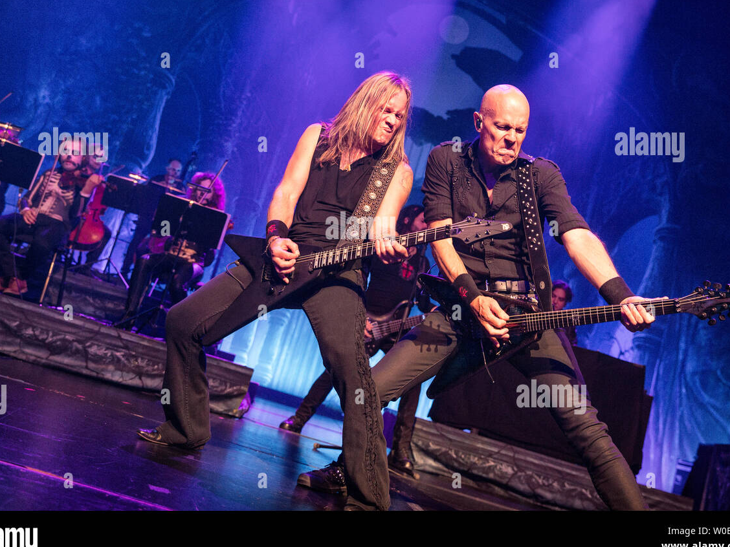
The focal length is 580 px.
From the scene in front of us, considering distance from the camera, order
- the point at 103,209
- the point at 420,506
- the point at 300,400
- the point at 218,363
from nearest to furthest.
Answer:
the point at 420,506 → the point at 218,363 → the point at 103,209 → the point at 300,400

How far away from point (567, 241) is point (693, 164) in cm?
939

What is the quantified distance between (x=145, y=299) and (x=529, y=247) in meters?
4.93

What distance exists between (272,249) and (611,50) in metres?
10.2

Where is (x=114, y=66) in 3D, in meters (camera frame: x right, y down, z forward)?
(-4.13, -3.41, 9.50)

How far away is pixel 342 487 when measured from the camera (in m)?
2.98

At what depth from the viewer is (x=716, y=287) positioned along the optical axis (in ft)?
8.97

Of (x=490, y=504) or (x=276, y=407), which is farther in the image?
(x=276, y=407)

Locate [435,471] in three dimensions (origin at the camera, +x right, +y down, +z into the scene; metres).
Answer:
(0.64, 1.78, 5.30)

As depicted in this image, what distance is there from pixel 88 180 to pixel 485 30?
8310mm

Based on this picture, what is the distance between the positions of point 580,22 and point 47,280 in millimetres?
9830

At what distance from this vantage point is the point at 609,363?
546 centimetres

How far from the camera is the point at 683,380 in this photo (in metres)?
10.7

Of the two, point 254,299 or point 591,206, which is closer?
point 254,299

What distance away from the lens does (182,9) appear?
32.8ft

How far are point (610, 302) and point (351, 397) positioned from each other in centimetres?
132

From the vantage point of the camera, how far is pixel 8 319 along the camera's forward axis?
491cm

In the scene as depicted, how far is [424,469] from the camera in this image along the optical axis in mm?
5292

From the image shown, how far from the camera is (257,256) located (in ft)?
9.27

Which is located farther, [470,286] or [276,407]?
[276,407]

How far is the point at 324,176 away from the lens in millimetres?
2995

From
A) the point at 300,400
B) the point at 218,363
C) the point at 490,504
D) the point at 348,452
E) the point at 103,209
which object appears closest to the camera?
the point at 348,452

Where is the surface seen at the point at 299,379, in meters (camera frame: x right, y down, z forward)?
(-1.22, 1.96, 10.84)
